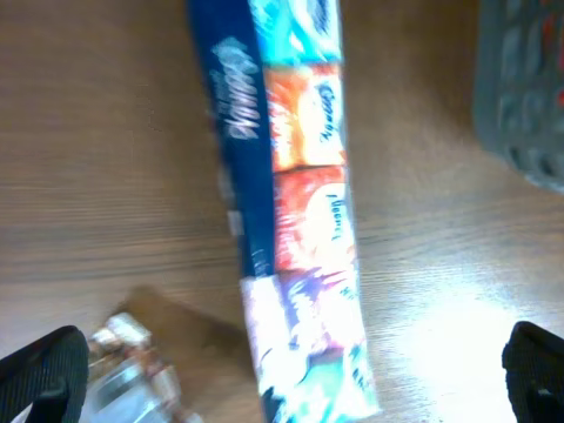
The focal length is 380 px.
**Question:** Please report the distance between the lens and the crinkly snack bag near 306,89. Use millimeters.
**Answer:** Close to 198 millimeters.

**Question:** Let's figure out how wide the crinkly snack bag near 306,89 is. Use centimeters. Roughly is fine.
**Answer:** Maybe 4 centimeters.

